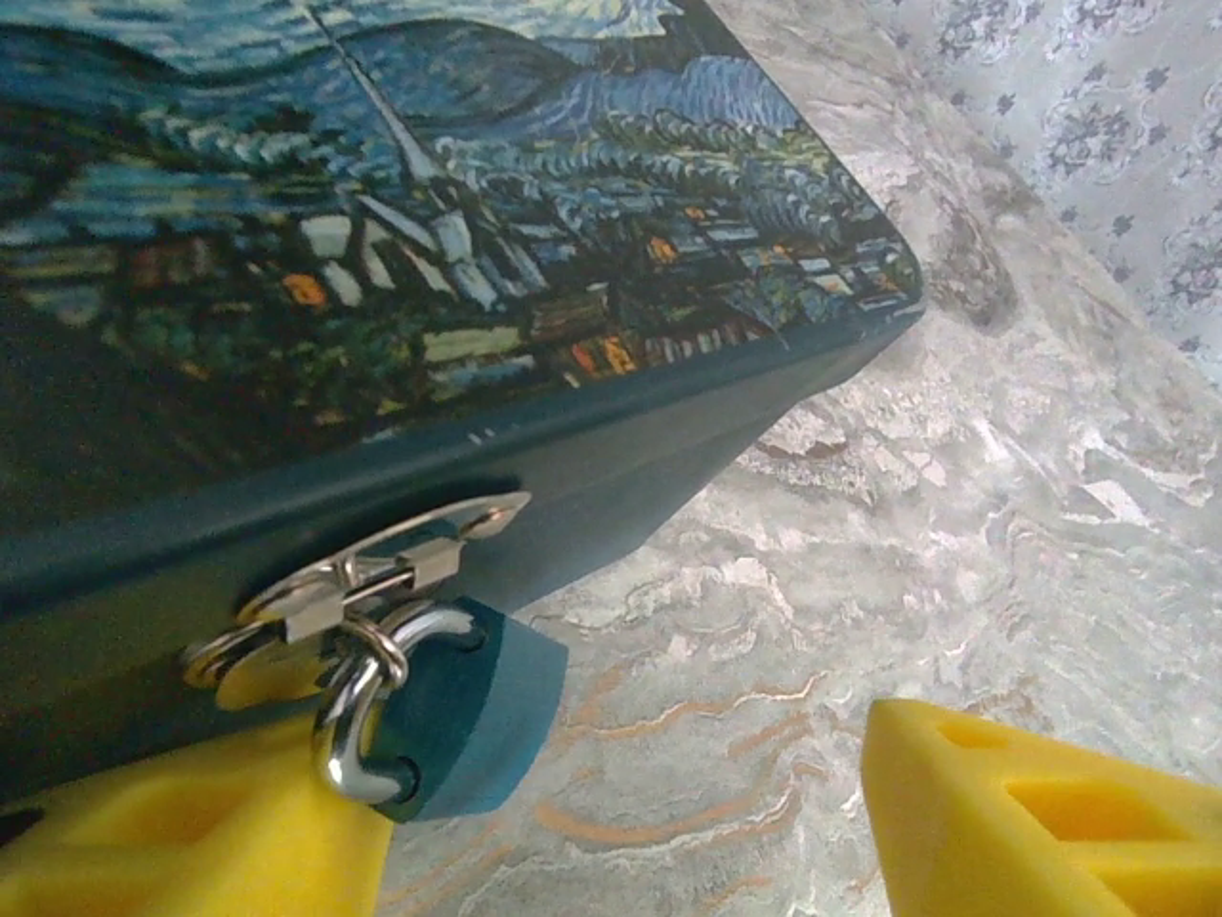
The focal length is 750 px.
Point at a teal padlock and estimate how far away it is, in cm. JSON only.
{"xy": [461, 730], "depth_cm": 7.2}
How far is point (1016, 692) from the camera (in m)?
0.186
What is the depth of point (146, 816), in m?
0.068
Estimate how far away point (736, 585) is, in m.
0.159
